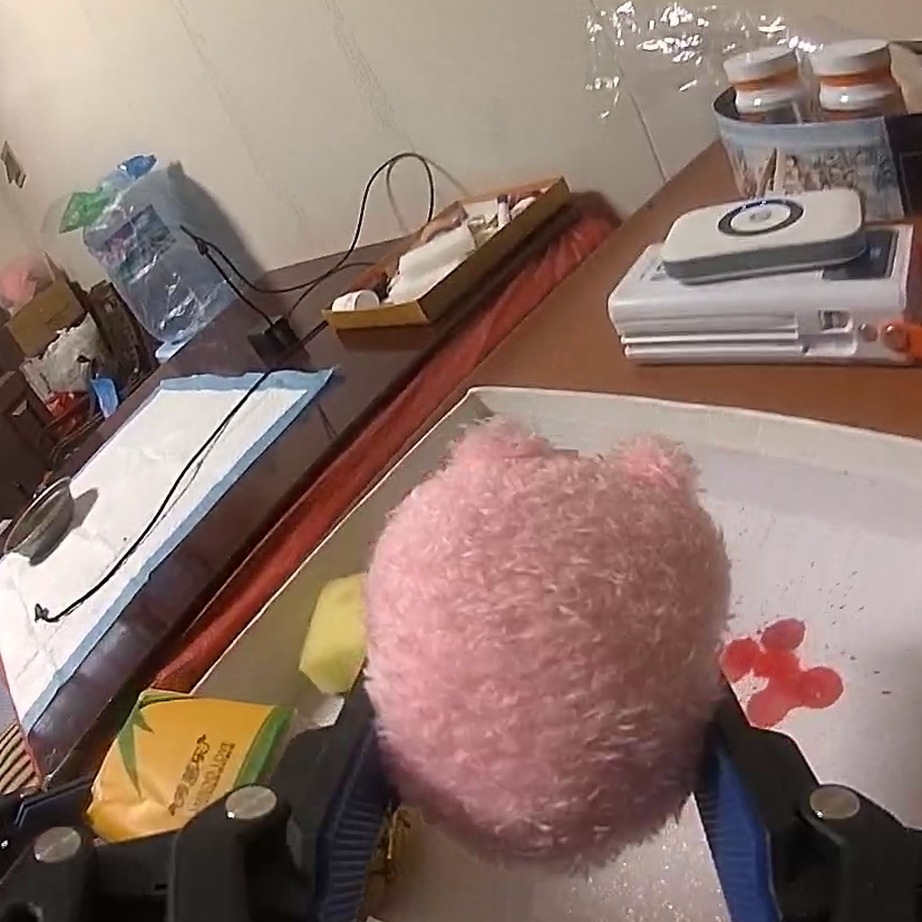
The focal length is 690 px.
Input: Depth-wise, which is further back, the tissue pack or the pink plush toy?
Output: tissue pack
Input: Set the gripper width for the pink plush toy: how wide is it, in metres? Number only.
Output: 0.053
